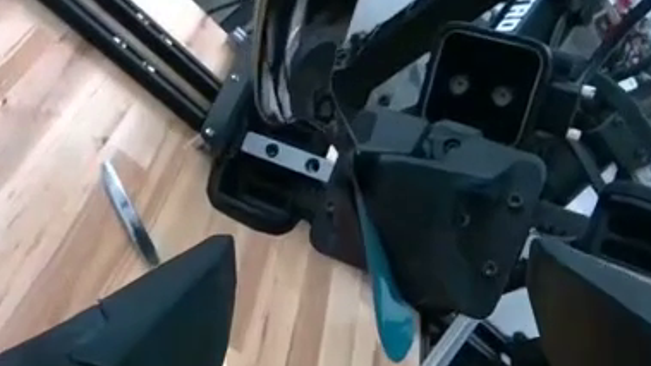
### please estimate depth for the spot at pixel column 212, row 227
Roughly is fine. Use a full sentence.
The spot at pixel column 212, row 227 lies at roughly 58 centimetres from the camera.

### Give me the range from the camera to the spot at pixel column 476, row 196. Roughly is fine. Use a full sentence.
The spot at pixel column 476, row 196 appears at a camera distance of 18 centimetres.

### what depth is the spot at pixel column 404, row 220 at
Roughly is fine. Use a full sentence.
The range from the camera to the spot at pixel column 404, row 220 is 17 centimetres.

### the depth at the spot at pixel column 474, row 337? Roughly is fine. Use a full sentence.
The spot at pixel column 474, row 337 appears at a camera distance of 85 centimetres.

### Guess how far the spot at pixel column 425, row 282 is from the lens. Roughly is fine. Use a full sentence.
Looking through the camera, the spot at pixel column 425, row 282 is about 18 centimetres away.

